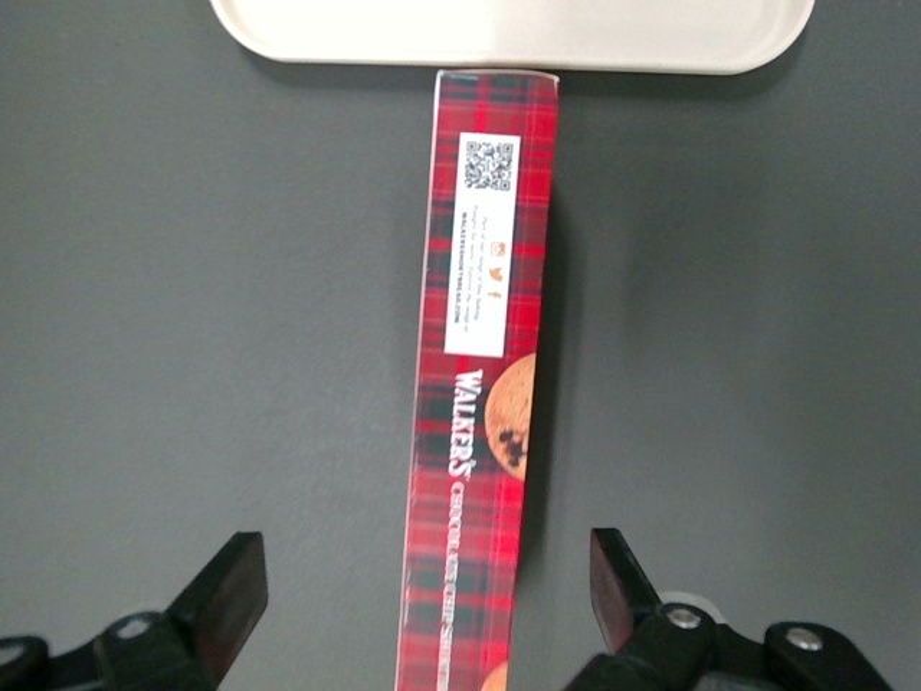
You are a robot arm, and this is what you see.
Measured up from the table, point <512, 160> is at 8 centimeters.
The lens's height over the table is 27 centimeters.
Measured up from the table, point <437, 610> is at 8 centimeters.
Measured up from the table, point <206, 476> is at 0 centimeters.
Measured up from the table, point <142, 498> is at 0 centimeters.
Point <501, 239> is 8 centimeters above the table.
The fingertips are 11 centimeters off the table.
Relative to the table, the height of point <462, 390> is 8 centimeters.
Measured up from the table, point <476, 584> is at 8 centimeters.
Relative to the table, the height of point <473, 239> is 8 centimeters.
